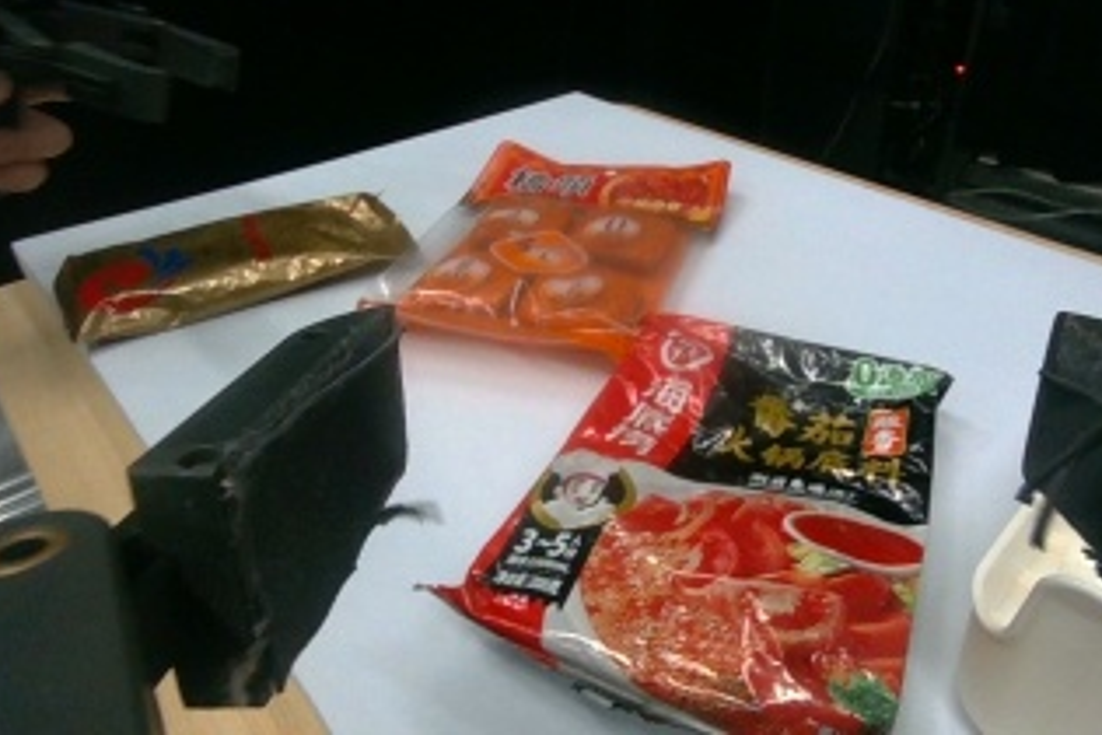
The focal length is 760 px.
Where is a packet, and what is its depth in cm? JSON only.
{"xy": [694, 572], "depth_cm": 23.9}
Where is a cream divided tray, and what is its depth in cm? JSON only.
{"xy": [1068, 673], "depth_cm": 18.9}
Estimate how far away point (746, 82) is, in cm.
171.2
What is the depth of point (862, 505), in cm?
28.3
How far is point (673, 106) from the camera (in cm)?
177.1
